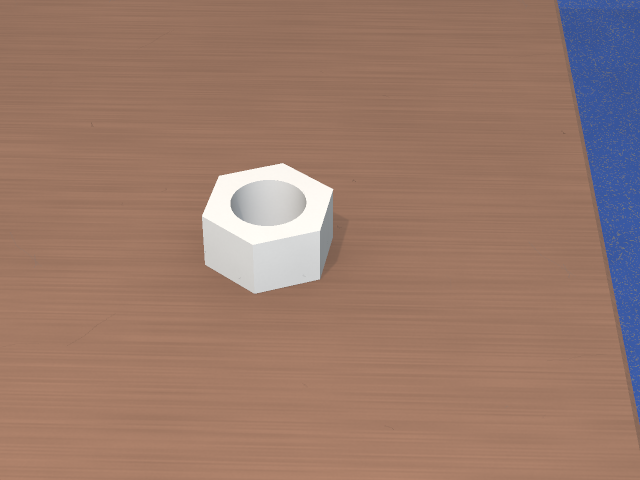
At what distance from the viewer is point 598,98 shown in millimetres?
2001

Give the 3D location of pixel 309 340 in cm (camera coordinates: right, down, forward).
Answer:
(-0.3, 3.1, 45.4)

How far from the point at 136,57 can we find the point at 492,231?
0.17 metres

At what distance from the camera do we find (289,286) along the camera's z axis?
474 millimetres

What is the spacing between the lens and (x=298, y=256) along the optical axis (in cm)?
46.7

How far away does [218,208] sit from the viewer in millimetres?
472

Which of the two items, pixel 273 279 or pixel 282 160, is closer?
pixel 273 279

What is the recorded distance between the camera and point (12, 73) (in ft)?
1.88

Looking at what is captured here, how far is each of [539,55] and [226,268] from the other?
7.11 inches

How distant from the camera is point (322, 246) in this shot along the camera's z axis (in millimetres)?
472

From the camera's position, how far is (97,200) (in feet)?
1.67

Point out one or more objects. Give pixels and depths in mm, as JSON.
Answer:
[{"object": "nut", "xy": [268, 246], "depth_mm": 460}]

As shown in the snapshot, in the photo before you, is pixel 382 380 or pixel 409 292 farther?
pixel 409 292

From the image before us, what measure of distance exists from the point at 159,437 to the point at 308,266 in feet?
0.27

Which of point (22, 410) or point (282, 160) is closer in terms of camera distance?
point (22, 410)

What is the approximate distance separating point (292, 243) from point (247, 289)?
23mm

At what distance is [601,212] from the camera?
5.915 feet

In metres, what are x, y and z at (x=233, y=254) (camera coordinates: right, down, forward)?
(-0.028, 0.005, 0.468)
